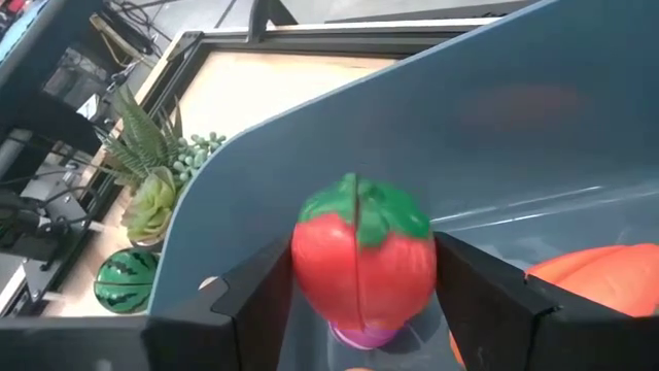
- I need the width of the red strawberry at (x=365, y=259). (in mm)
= 39
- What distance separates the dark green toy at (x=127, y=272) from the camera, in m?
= 0.302
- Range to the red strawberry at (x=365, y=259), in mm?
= 84
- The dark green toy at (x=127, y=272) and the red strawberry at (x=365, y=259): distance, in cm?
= 29.7
